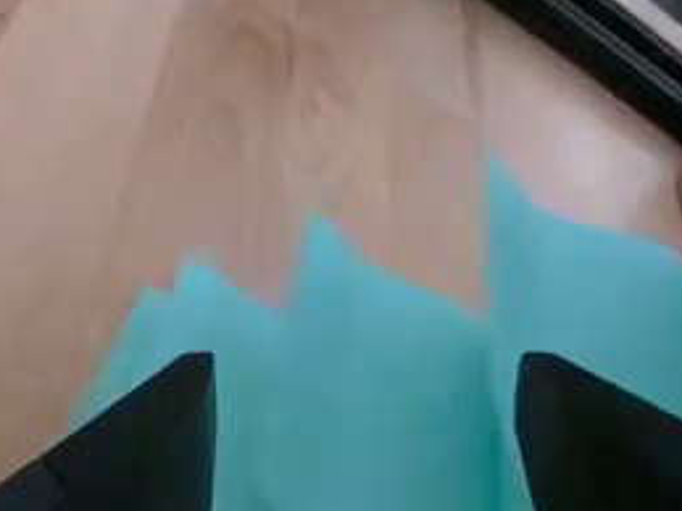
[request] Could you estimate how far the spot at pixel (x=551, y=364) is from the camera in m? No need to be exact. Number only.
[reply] 0.10
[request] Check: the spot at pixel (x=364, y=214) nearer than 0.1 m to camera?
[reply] No
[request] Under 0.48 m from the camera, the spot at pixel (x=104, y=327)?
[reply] Yes
